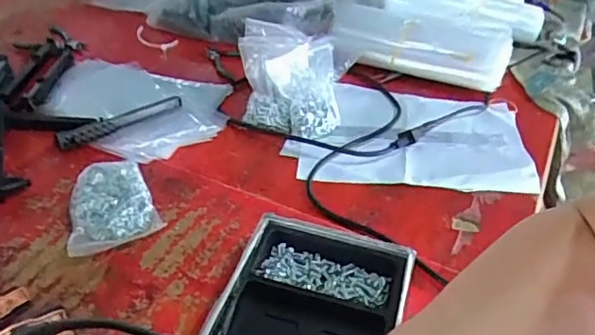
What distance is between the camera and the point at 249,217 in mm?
612

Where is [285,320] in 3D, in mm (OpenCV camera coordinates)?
(-11, 138, 498)

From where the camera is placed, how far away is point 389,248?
52.9cm

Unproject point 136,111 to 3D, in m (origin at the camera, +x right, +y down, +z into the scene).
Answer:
(-0.219, -0.077, 0.749)

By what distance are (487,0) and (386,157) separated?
0.481 meters

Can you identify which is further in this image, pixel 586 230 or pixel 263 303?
pixel 263 303

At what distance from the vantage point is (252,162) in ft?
2.304

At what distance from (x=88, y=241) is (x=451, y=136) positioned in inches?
19.25

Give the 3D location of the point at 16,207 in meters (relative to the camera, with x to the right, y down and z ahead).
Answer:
(-0.306, 0.044, 0.600)

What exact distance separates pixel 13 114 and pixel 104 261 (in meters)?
0.311

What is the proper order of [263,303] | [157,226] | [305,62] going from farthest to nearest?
[305,62] → [157,226] → [263,303]

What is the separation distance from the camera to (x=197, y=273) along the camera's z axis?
54.4cm

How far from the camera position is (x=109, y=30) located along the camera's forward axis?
3.033ft

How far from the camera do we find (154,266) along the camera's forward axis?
0.545 metres

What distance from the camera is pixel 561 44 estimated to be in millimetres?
942

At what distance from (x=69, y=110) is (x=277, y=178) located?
30.6 cm

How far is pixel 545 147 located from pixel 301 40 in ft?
1.194

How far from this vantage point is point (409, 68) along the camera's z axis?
858 millimetres

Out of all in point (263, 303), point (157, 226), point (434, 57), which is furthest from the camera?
point (434, 57)

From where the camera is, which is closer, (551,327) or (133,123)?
(551,327)

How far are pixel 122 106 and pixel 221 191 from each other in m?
0.239

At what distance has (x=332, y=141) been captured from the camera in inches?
29.06
